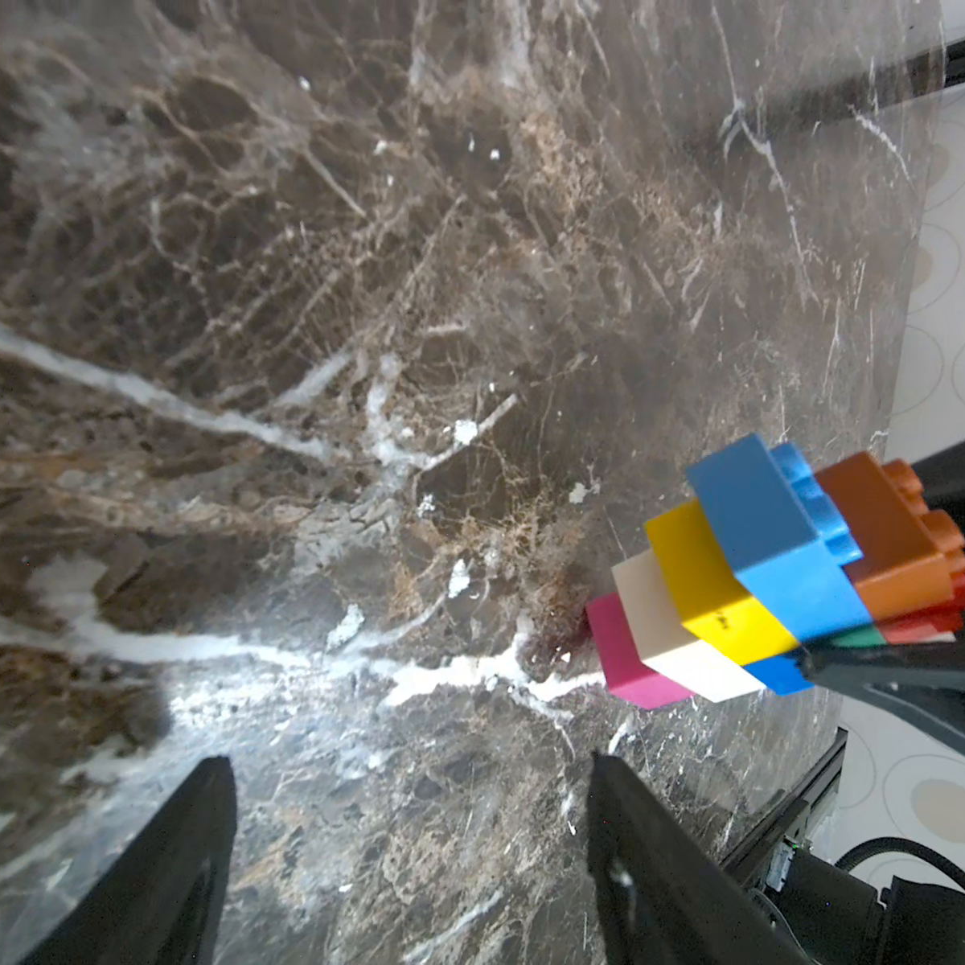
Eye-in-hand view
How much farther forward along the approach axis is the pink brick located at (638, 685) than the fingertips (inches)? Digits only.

2.8

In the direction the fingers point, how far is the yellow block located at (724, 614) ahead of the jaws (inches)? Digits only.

2.2

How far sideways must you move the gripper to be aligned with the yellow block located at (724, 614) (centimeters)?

8.8 right

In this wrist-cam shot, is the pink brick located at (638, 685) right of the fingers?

yes

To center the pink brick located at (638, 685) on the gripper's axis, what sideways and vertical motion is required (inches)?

3.1 right, 2.0 down

